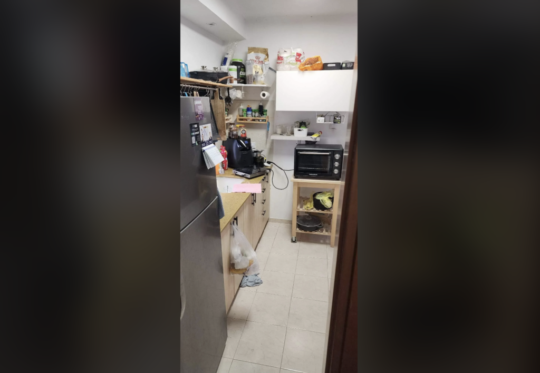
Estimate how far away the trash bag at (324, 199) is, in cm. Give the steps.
Edges: (313, 198), (333, 198)
Actual size ~ 22.4 cm
Size in pixels = 333 - 313 = 20 px
Focal length ~ 280 px
Distance = focal length * actual size / size in pixels = 280 * 22.4 / 20 = 313.6 cm
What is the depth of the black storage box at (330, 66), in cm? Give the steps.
Edges: (323, 66), (340, 65)
Actual size ~ 18.6 cm
Size in pixels = sqrt((340 - 323)**2 + (66 - 65)**2) = 17 px
Distance = focal length * actual size / size in pixels = 280 * 18.6 / 17 = 306.4 cm
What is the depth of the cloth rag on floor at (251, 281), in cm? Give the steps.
Edges: (240, 284), (262, 281)
Actual size ~ 20.0 cm
Size in pixels = sqrt((262 - 240)**2 + (284 - 281)**2) = 22 px
Distance = focal length * actual size / size in pixels = 280 * 20.0 / 22 = 254.5 cm
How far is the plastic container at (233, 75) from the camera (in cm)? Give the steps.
Edges: (232, 65), (233, 83)
Actual size ~ 19.5 cm
Size in pixels = sqrt((233 - 232)**2 + (83 - 65)**2) = 18 px
Distance = focal length * actual size / size in pixels = 280 * 19.5 / 18 = 303.3 cm
